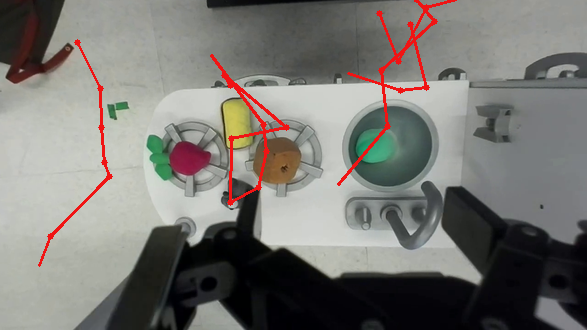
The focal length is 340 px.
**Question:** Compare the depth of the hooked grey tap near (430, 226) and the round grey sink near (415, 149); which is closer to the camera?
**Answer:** the hooked grey tap

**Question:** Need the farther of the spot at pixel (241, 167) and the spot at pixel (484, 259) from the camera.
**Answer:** the spot at pixel (241, 167)

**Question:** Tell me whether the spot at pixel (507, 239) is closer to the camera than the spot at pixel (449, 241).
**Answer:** yes

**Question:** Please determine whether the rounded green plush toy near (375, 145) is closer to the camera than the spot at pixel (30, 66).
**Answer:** yes

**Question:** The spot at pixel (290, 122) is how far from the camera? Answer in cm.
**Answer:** 59.7 cm

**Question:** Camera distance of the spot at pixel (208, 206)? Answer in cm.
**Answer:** 65.7 cm

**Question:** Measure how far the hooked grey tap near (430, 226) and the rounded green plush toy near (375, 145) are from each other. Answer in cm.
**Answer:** 22.9 cm

